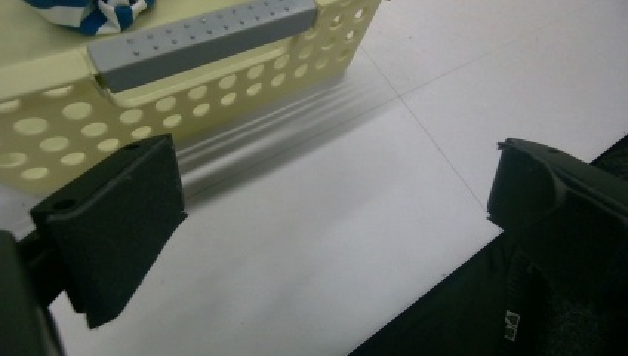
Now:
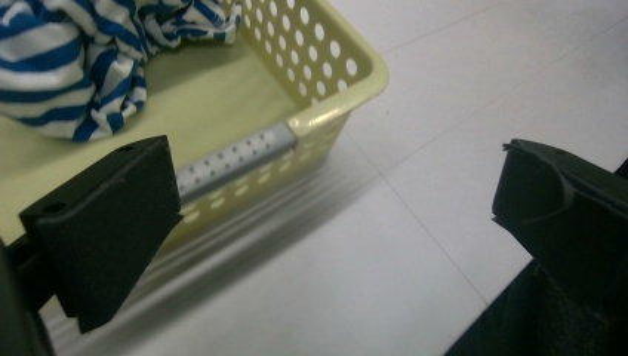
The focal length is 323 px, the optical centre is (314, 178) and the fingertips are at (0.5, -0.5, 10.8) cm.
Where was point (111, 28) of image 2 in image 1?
out of view
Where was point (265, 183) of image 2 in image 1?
[279, 87]
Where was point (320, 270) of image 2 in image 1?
[331, 182]
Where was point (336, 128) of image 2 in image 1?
[357, 33]
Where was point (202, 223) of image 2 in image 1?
[213, 122]
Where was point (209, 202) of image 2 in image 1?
[220, 93]
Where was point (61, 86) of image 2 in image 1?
out of view
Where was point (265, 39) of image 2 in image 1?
out of view
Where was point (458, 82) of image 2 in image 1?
[489, 13]
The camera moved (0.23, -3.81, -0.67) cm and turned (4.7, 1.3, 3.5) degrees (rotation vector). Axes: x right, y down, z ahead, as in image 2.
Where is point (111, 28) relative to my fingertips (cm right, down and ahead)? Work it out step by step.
Same point in image 1: out of view, so can't triangulate
Depth: about 17.4 cm
Right of the camera = (x - centre x) * depth / focal length = (111 - 314) * 17.4 / 323 = -10.9 cm
Down from the camera = (y - centre y) * depth / focal length = (28 - 178) * 17.4 / 323 = -8.1 cm
Offset = (right, down, depth) - fingertips = (-10.9, -8.1, 17.4) - (0.5, -0.5, 10.8) = (-11.4, -7.6, 6.6) cm
Would the fingertips close on that exact spot? no
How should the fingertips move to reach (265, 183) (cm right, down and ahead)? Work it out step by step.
Same point in image 1: (279, 87)
Lens distortion: small
Without the rotation = (279, 87) rotated by (-4.7, -1.3, -3.5) degrees = (268, 117)
Disparity in y = 117 - 183 = -66 px
Pixels from centre = 117 - 178 = -61 px
Depth = (focal length * move down - pixels from centre * move ahead) / disparity = (323 * (-3.81) - (-61) * (-0.67)) / (-66) = (-1230.63 - 40.87) / (-66) = -1271.5 / (-66) = 19.3 cm
Right of the camera = (x - centre x) * depth / focal length = (265 - 314) * 19.3 / 323 = -2.9 cm
Down from the camera = (y - centre y) * depth / focal length = (183 - 178) * 19.3 / 323 = 0.3 cm
Offset = (right, down, depth) - fingertips = (-2.9, 0.3, 19.3) - (0.5, -0.5, 10.8) = (-3.4, 0.8, 8.5) cm
Would the fingertips close on that exact spot? no
